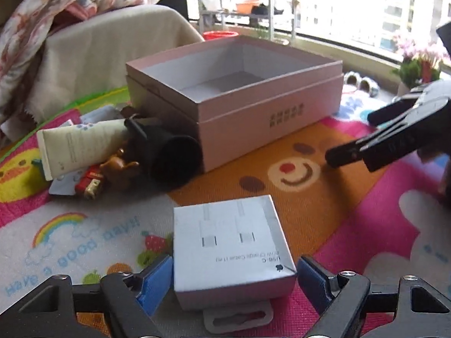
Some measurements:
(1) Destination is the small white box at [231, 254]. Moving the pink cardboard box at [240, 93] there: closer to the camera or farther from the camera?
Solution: Closer.
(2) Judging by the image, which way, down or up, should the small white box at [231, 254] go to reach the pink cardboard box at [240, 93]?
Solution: Up.
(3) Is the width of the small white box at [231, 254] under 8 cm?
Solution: Yes.
